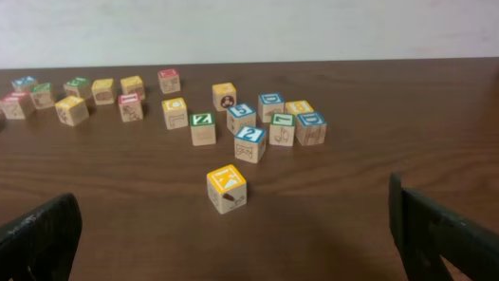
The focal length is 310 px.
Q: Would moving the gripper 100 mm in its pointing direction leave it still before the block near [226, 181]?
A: yes
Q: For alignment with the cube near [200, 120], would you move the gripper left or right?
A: left
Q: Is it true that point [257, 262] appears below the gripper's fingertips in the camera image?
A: yes
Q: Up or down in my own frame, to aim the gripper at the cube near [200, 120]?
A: down
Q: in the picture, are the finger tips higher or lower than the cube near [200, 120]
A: lower
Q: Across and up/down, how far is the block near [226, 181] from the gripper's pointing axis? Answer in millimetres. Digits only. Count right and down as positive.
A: [-5, 117]
